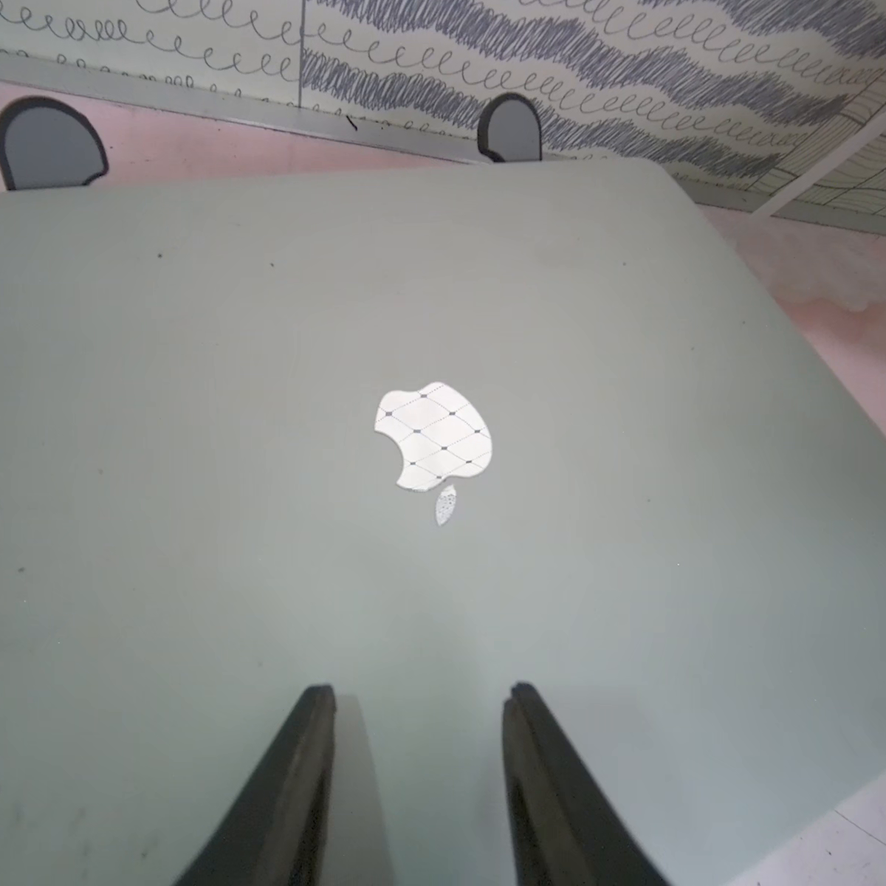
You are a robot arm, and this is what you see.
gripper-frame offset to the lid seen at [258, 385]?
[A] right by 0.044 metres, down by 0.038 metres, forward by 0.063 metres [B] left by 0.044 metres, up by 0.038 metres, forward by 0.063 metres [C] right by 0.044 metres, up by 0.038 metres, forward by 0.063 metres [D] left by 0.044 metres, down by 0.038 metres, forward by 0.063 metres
[B]
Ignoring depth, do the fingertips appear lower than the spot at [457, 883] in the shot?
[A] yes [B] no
[B]
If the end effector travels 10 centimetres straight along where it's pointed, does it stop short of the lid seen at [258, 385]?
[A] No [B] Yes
[A]
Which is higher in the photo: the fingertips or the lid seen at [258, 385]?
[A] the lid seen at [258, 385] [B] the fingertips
[A]
